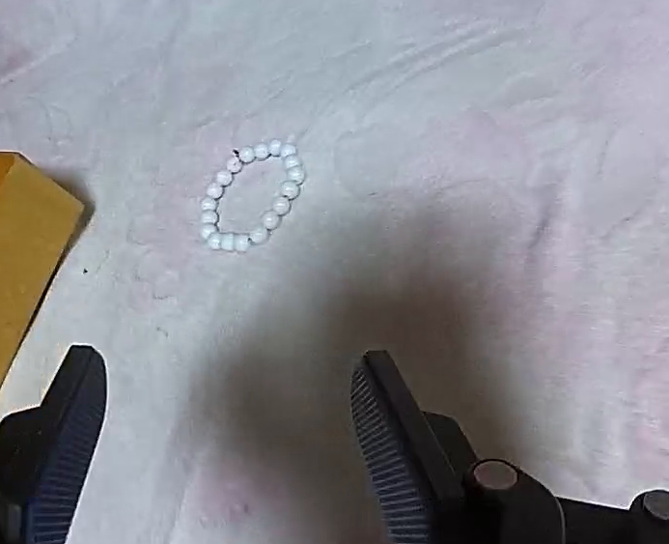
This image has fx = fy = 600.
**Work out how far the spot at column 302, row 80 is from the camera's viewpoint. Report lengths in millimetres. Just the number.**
342

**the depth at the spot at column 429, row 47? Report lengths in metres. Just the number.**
0.314

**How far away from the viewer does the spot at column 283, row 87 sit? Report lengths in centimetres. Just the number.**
34.6

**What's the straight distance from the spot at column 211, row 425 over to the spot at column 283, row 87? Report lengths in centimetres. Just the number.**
20.5

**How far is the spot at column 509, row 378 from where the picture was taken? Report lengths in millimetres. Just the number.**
210

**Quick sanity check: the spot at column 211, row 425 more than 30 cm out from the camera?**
No

